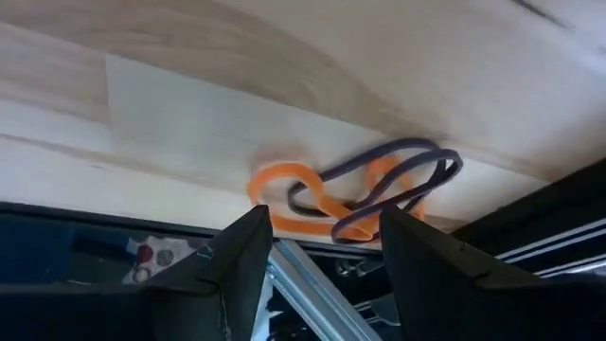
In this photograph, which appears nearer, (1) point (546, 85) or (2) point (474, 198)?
(1) point (546, 85)

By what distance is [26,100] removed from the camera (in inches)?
3.84

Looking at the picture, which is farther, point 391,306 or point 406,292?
point 391,306

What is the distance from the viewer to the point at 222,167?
0.129 metres

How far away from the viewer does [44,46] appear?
0.082 m

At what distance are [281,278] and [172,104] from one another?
4.11 inches

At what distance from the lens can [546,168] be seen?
133 mm

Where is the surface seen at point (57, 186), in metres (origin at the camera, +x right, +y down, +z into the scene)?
(-0.112, 0.007, 0.140)

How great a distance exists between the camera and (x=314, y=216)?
0.149 metres

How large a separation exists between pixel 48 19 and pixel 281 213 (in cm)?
11.0

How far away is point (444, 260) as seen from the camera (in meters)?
0.068

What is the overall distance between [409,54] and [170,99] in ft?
0.243

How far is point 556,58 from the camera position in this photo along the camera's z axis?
0.088 m

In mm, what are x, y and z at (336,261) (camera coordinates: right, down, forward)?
(22, 57, 190)

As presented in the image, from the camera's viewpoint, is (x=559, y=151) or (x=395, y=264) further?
(x=559, y=151)

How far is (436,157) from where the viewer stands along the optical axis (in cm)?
11.4

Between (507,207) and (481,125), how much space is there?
7.3 cm

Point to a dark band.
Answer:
[365,193]
